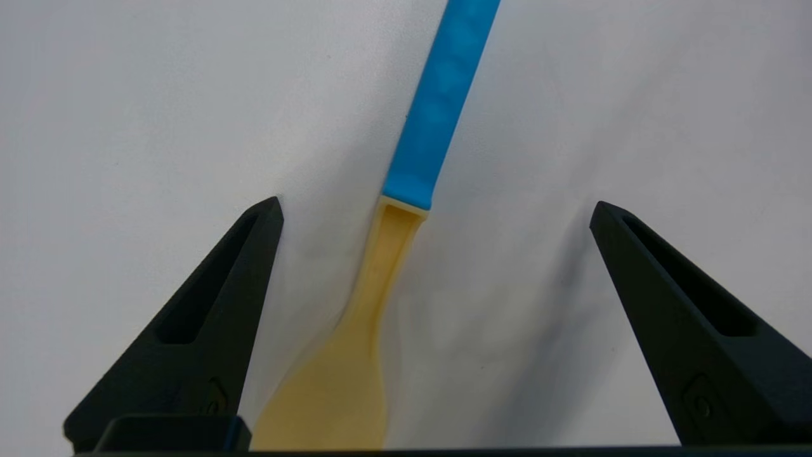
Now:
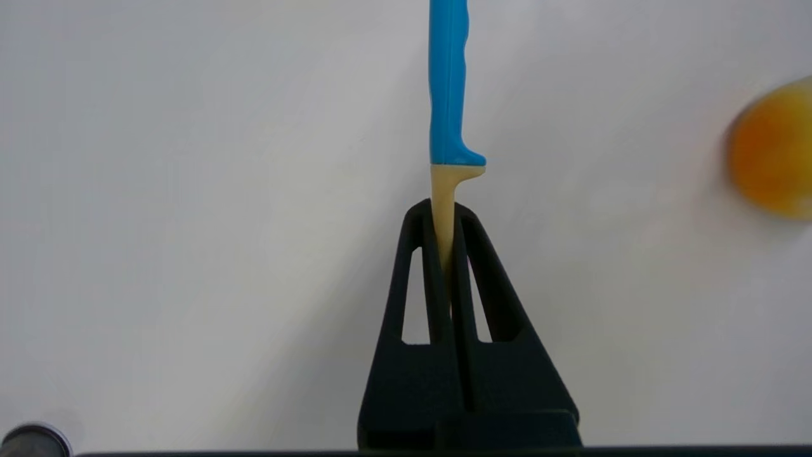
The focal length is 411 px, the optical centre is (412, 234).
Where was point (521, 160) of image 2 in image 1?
[648, 105]
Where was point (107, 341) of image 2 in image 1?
out of view
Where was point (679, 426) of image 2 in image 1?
out of view
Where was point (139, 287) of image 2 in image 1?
[47, 376]
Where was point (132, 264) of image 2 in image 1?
[26, 342]
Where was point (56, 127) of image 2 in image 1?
out of view
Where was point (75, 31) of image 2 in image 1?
out of view
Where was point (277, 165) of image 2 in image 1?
[259, 147]
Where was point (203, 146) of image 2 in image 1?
[124, 126]
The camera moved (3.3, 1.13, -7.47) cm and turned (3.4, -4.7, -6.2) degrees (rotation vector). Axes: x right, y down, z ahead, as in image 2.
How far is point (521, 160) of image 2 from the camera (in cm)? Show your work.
Same point in image 1: (648, 105)
Lens distortion: small
Corrected for the turn = (648, 105) rotated by (-3.4, 4.7, 6.2) degrees = (703, 154)
Shift in x = 703 - 521 = 182 px
Pixels from centre = 703 - 412 = 291 px
Depth = (focal length * move right - pixels from centre * move ahead) / shift = (411 * 3.3 - 291 * (-7.47)) / 182 = (1356.3 - (-2173.77)) / 182 = 3530.07 / 182 = 19.4 cm
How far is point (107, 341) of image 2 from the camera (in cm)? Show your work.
Same point in image 1: out of view, so can't triangulate
Estimated depth ≈ 20.2 cm
